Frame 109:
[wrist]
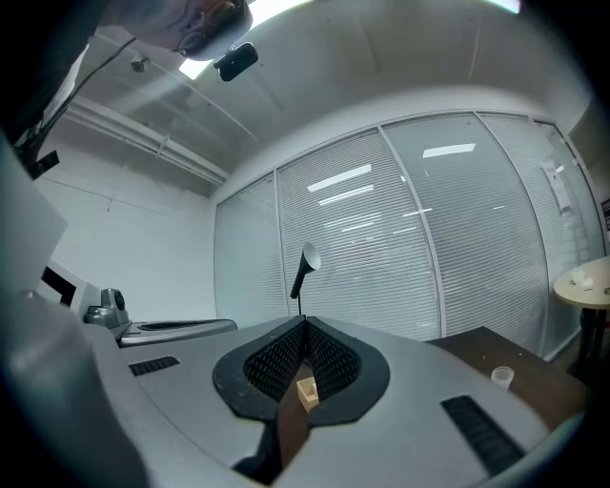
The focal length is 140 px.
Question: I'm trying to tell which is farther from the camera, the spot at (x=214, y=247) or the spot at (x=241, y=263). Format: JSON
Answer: {"estimate": "spot at (x=214, y=247)"}

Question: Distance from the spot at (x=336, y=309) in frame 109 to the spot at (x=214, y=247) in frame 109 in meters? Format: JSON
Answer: {"estimate_m": 1.63}

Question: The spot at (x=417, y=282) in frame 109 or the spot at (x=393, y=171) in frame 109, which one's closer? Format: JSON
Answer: {"estimate": "spot at (x=417, y=282) in frame 109"}

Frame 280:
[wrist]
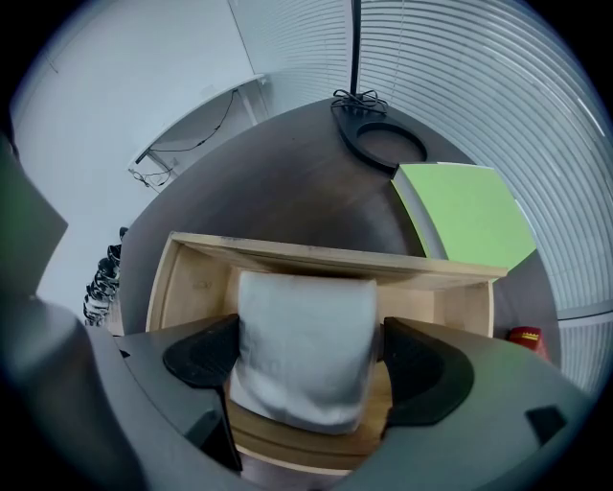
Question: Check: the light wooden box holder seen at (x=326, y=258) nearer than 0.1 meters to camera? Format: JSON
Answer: {"estimate": true}

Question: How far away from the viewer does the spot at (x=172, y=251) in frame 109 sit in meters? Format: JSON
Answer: {"estimate_m": 1.32}

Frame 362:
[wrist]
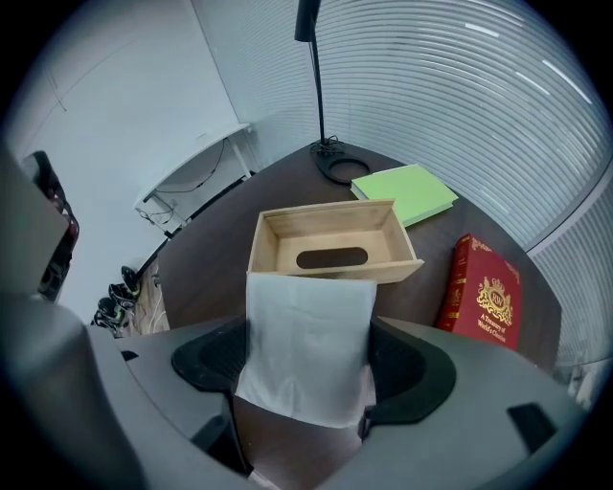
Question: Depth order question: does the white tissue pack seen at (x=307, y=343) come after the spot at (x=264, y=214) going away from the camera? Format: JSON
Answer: {"estimate": false}

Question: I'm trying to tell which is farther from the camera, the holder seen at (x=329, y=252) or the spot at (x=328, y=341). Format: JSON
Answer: {"estimate": "holder seen at (x=329, y=252)"}

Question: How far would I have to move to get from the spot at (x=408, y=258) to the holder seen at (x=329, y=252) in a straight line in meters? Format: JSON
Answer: {"estimate_m": 0.13}

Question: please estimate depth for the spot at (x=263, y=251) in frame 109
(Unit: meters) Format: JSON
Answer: {"estimate_m": 1.30}

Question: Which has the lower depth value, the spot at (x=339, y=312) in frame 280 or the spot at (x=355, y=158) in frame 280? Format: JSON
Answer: {"estimate": "spot at (x=339, y=312) in frame 280"}

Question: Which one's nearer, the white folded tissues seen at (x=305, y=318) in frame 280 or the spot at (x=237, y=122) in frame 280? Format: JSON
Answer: {"estimate": "white folded tissues seen at (x=305, y=318) in frame 280"}

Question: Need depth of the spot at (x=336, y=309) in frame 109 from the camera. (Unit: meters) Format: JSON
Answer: {"estimate_m": 0.93}

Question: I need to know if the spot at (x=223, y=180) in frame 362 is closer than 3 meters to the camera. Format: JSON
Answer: {"estimate": true}

